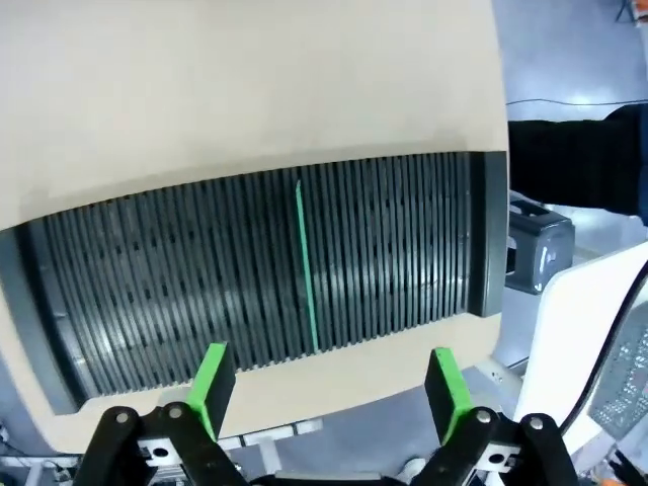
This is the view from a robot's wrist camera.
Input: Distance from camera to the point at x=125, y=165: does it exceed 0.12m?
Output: yes
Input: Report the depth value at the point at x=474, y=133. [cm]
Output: 36.9cm
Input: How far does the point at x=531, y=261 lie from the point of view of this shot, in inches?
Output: 44.0in
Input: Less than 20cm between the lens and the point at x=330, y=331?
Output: no
